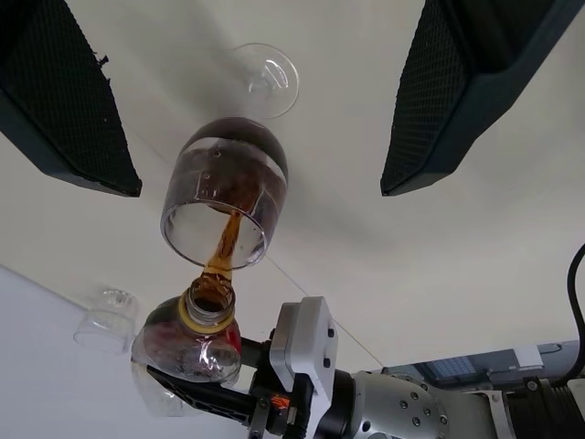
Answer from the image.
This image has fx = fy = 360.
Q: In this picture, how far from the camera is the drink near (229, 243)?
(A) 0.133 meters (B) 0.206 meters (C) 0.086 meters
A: (B)
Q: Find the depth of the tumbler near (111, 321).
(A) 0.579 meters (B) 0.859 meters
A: (A)
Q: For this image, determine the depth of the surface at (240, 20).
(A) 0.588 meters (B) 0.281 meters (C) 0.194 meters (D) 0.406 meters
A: (B)
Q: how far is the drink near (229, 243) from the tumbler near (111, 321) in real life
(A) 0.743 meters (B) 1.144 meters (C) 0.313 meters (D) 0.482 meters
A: (D)
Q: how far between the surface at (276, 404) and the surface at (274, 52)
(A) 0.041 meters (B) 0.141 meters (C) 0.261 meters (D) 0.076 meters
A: (C)
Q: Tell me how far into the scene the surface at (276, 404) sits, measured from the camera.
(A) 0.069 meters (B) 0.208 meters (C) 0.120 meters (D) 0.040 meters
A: (B)
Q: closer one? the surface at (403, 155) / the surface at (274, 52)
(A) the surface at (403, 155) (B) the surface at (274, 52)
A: (A)
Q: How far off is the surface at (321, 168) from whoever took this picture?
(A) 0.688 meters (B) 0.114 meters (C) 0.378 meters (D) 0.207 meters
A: (C)
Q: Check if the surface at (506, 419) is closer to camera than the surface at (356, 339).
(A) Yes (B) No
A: (A)
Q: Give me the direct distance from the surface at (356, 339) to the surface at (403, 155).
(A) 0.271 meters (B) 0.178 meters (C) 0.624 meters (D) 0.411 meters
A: (C)
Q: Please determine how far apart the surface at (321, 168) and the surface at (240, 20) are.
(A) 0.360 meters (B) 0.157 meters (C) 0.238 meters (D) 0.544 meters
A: (B)
